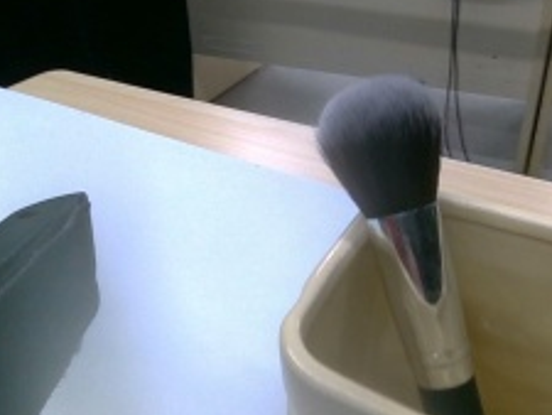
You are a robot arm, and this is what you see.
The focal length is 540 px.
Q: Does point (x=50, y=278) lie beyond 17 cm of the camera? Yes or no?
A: no
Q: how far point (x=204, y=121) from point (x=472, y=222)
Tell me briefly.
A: The Euclidean distance from point (x=204, y=121) to point (x=472, y=222) measures 37.7 cm.
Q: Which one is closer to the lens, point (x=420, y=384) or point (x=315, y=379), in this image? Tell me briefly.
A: Of point (x=420, y=384) and point (x=315, y=379), the shallower in depth is point (x=315, y=379).
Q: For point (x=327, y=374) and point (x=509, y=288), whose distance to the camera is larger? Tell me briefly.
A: Of point (x=327, y=374) and point (x=509, y=288), the camera is farther from point (x=509, y=288).
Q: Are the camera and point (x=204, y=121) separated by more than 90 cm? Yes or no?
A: no
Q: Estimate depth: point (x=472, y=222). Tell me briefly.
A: From the viewpoint of this photo, point (x=472, y=222) is 16.6 cm away.
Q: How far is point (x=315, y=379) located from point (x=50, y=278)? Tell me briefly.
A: Point (x=315, y=379) and point (x=50, y=278) are 6.4 cm apart.
